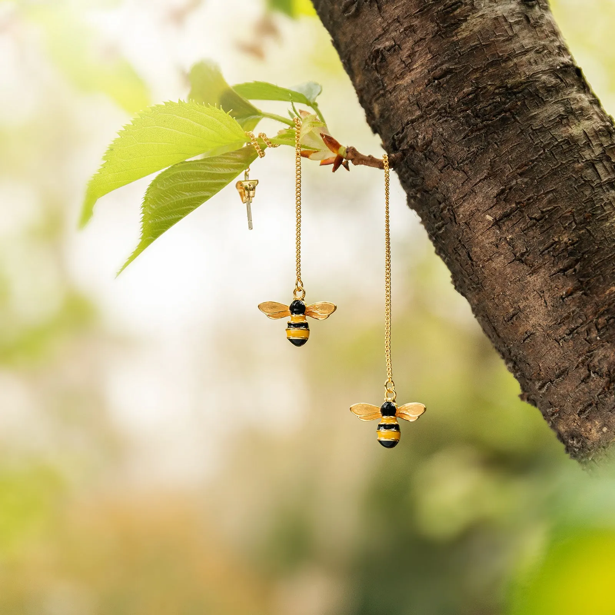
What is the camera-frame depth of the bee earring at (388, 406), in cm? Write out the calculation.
Opposite edges: (387, 155), (353, 414)
True size across the view ~ 6.5 cm
Size in the image = sqrt((387 - 353)**2 + (414 - 155)**2) = 261 px
Focal length ~ 2010 px
Depth = focal length * true size / size in the image = 2010 * 6.5 / 261 = 50.1 cm
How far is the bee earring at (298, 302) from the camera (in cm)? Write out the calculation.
Opposite edges: (301, 123), (265, 314)
True size across the view ~ 4.9 cm
Size in the image = sqrt((301 - 265)**2 + (314 - 123)**2) = 194 px
Depth = focal length * true size / size in the image = 2010 * 4.9 / 194 = 50.8 cm
